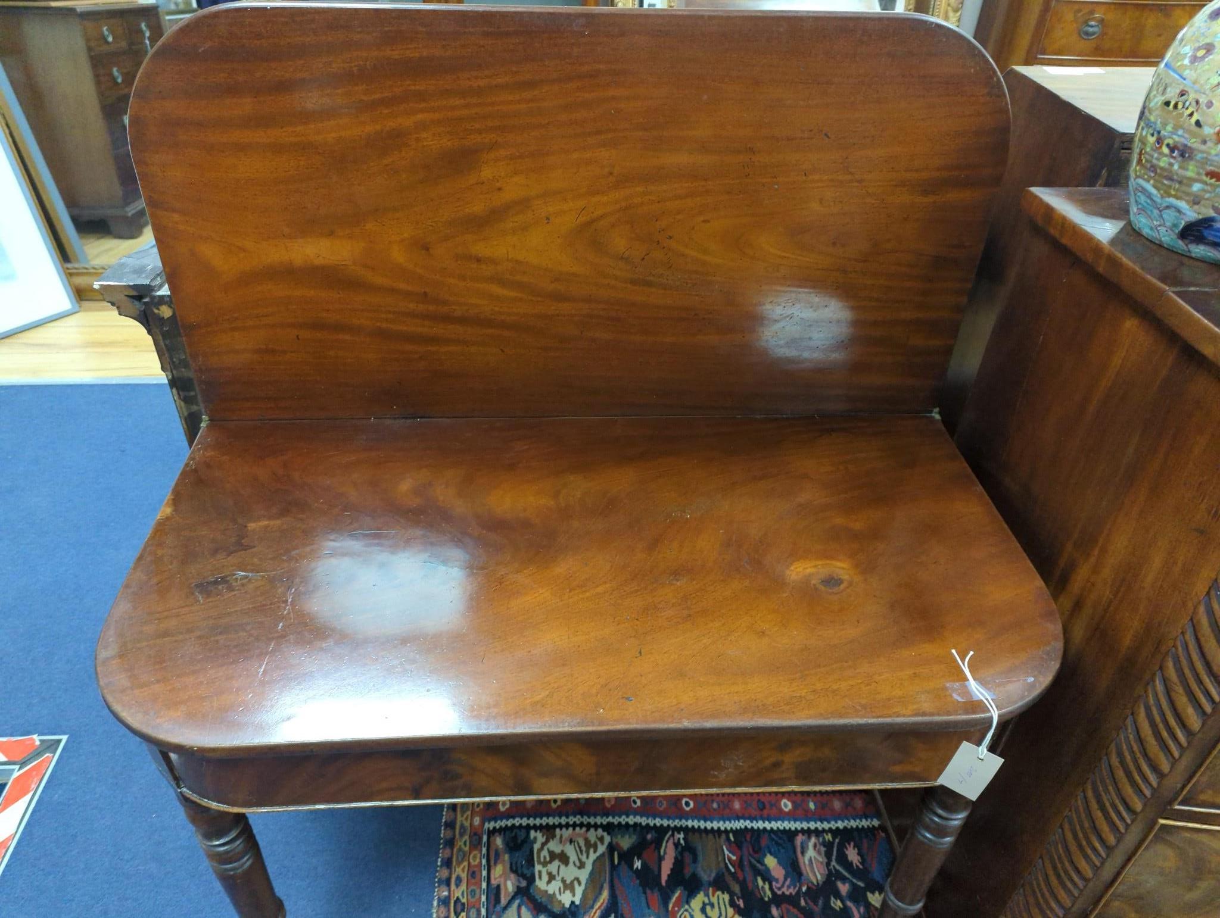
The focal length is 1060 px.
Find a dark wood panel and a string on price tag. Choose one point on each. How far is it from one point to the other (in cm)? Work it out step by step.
Dark wood panel: pixel (566, 585), depth: about 105.8 cm
String on price tag: pixel (970, 755), depth: about 101.8 cm
Gap in the image plane: about 42.0 cm
Depth gap = 105.8 - 101.8 = 4.0 cm
Straight-line distance = sqrt(gap in the image plane^2 + depth gap^2) = sqrt(42.0^2 + 4.0^2) = 42.2 cm
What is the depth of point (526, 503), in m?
1.158
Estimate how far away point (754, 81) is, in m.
1.108
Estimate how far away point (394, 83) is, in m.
1.083
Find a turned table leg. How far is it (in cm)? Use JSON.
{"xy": [235, 859], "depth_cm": 108.8}
